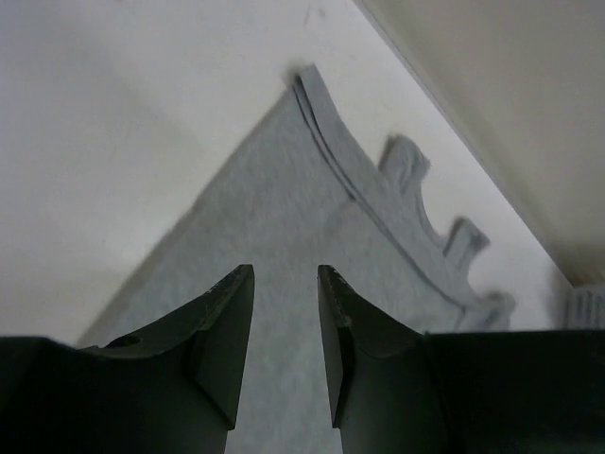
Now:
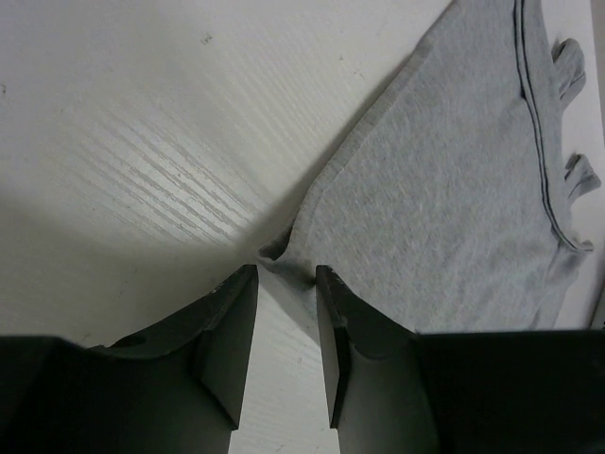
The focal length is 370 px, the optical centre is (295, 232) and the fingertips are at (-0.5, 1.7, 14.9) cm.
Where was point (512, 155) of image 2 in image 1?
[349, 253]
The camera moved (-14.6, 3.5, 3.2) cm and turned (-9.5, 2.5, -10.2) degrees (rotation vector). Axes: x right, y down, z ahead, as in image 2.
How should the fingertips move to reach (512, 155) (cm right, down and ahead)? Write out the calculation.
Match in image 1: (349, 253)
Lens distortion: small
Corrected for the turn = (349, 253) rotated by (9.5, -2.5, 10.2) degrees = (334, 200)
Shift in x = 334 − 512 = -178 px
Pixels from centre = 334 − 295 = 39 px
Depth = (focal length × move right − pixels from centre × move ahead) / shift = (370 × (-14.6) − 39 × 3.2) / (-178) = (-5402 − 124.8) / (-178) = -5526.8 / (-178) = 31.0 cm
Right of the camera ≈ 18.5 cm
Down from the camera ≈ -6.5 cm
From the fingertips = (right, down, depth) − fingertips = (18.5, -6.5, 31.0) − (-0.5, 1.7, 14.9) = (19.0, -8.2, 16.1) cm
Between the fingers? no
